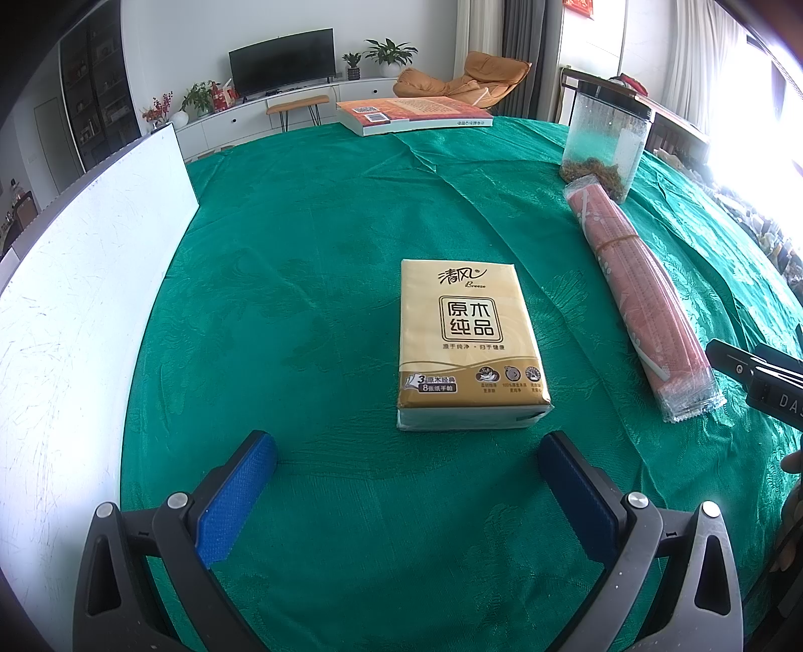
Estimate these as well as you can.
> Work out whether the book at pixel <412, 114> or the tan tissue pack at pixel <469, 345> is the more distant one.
The book.
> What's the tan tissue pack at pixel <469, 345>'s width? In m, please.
0.051 m.
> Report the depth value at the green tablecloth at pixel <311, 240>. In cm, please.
18.8 cm.
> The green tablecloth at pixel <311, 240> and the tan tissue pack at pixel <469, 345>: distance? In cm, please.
13.4 cm.
